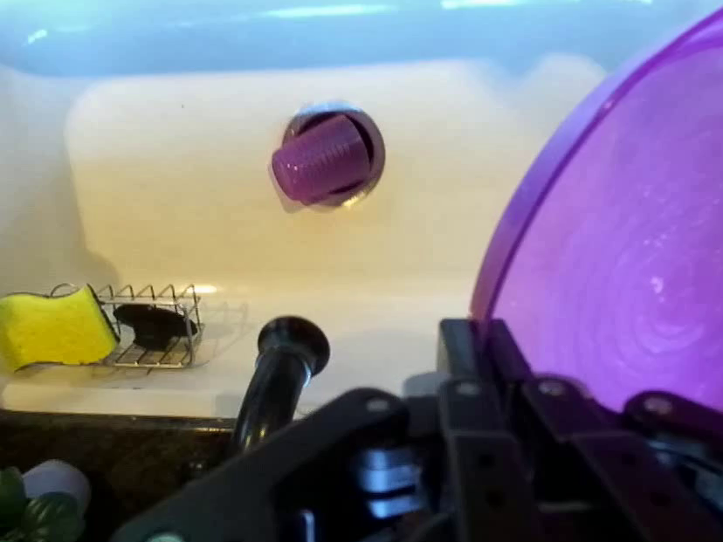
[request] Determine the length of the small purple cup near <320, 160>. I need it in centimeters. Number only.
[reply] 10.2
[request] What depth does the camera see the plate near <691, 219> at, in centimeters? Number only.
[reply] 19.7
[request] Could you tell me whether the small purple cup near <320, 160> would fit into a gap 3 centimeters wide? Answer yes or no.
[reply] no
[request] Looking at this photo, what's the depth of the small purple cup near <320, 160>, in centimeters? Number only.
[reply] 66.9
